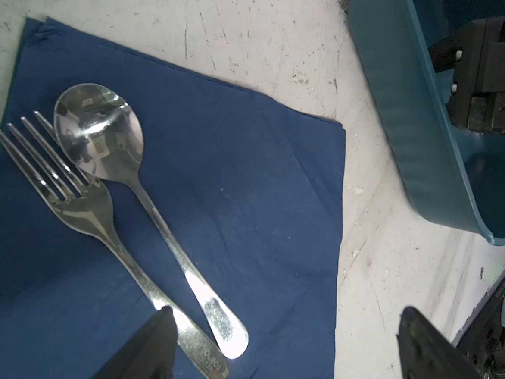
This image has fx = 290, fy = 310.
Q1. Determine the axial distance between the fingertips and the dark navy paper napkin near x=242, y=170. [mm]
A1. about 103 mm

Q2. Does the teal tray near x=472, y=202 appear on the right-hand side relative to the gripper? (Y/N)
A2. Y

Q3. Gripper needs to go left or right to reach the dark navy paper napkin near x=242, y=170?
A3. left

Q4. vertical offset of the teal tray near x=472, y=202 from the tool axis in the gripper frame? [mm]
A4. down 32 mm

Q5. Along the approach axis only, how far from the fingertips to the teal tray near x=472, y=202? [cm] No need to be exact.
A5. about 11 cm

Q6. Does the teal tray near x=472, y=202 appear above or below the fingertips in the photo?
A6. above

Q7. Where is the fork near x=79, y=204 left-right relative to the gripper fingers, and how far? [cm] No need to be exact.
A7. left 10 cm

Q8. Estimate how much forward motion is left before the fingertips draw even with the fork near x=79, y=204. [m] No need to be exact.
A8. about 0.06 m

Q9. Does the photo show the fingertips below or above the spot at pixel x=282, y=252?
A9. below

